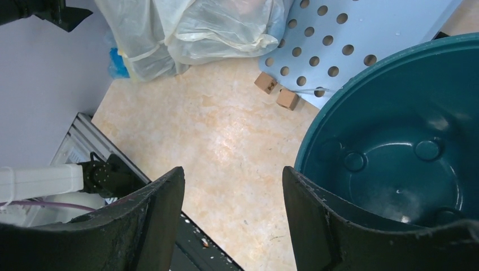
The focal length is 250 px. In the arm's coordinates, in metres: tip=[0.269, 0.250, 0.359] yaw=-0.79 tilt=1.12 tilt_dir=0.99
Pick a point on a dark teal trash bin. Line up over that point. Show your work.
Dark teal trash bin: at (388, 153)
Where the gripper would land: (305, 182)
Offset right in the image ≈ 0.141 m
Offset up in the image ≈ 0.047 m
Image right, in the arm's axes = (cos(yaw), sin(yaw)) = (cos(-0.79), sin(-0.79)) = (0.704, -0.710)
Image up, in the arm's axes = (-sin(yaw), cos(yaw)) = (0.710, 0.704)
Move = offset right · image right + offset up · image up = 0.141 · (0.704, -0.710) + 0.047 · (0.710, 0.704) = (0.133, -0.067) m
New position = tip + move = (0.269, 0.250) + (0.133, -0.067) = (0.402, 0.183) m
Length of the move = √(0.133² + (-0.067)²) = 0.149 m
Lined up to begin with (within 0.02 m)? 0.149 ≥ 0.02, so no
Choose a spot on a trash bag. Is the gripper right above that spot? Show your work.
Trash bag: at (177, 34)
Where the gripper would land: (305, 182)
Offset right in the image ≈ -0.189 m
Offset up in the image ≈ 0.258 m
Image right, in the arm's axes = (cos(yaw), sin(yaw)) = (cos(-0.79), sin(-0.79)) = (0.704, -0.710)
Image up, in the arm's axes = (-sin(yaw), cos(yaw)) = (0.710, 0.704)
Move = offset right · image right + offset up · image up = -0.189 · (0.704, -0.710) + 0.258 · (0.710, 0.704) = (0.050, 0.316) m
New position = tip + move = (0.269, 0.250) + (0.050, 0.316) = (0.319, 0.566) m
Length of the move = √(0.050² + 0.316²) = 0.320 m
Lined up (within 0.02 m)? 0.320 ≥ 0.02, so no
